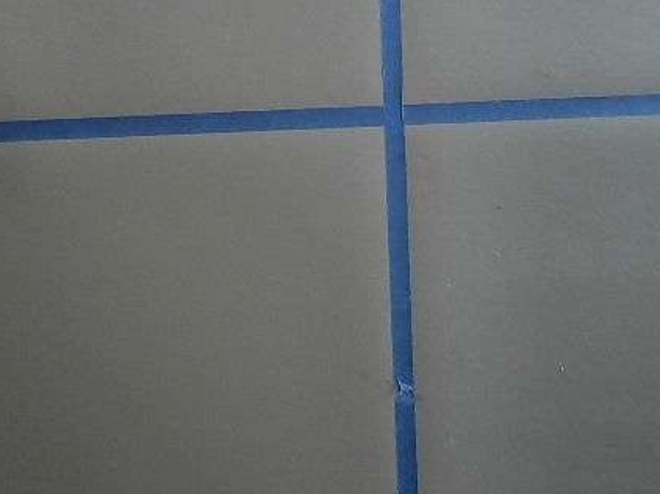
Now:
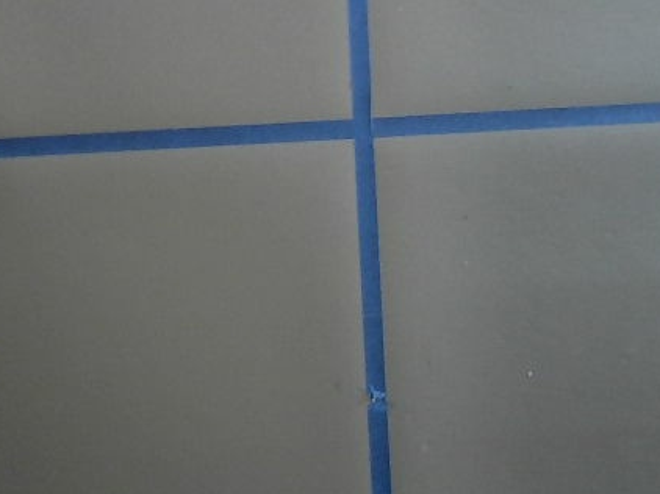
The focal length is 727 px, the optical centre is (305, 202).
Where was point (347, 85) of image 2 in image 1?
[379, 70]
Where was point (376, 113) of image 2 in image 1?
[407, 99]
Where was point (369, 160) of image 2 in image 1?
[400, 147]
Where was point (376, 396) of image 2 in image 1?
[403, 388]
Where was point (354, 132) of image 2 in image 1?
[384, 119]
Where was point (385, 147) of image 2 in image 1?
[416, 135]
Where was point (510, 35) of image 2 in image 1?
[547, 20]
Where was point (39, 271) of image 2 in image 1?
[62, 256]
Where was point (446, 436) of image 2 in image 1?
[474, 431]
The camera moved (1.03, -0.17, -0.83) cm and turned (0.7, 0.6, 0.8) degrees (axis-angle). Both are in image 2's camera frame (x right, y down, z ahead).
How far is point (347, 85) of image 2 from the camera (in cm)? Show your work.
Match in image 1: (379, 70)
Lens distortion: small
Corrected for the turn = (379, 70) rotated by (-0.7, -0.6, -0.8) degrees = (369, 78)
Parallax in x = 369 − 347 = 22 px
Pixels from centre = 369 − 305 = 64 px
Depth = (focal length × move right − pixels from centre × move ahead) ÷ parallax = (727 × 1.03 − 64 × (-0.83)) ÷ 22 = (748.81 − (-53.12)) ÷ 22 = 801.93 ÷ 22 = 36.5 cm
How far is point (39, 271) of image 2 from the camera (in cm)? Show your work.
Match in image 1: (62, 256)
Lens distortion: small
Corrected for the turn = (62, 256) rotated by (-0.7, -0.6, -0.8) degrees = (54, 269)
Parallax in x = 54 − 39 = 15 px
Pixels from centre = 54 − 305 = -251 px
Depth = (focal length × move right − pixels from centre × move ahead) ÷ parallax = (727 × 1.03 − (-251) × (-0.83)) ÷ 15 = (748.81 − 208.33) ÷ 15 = 540.48 ÷ 15 = 36.0 cm
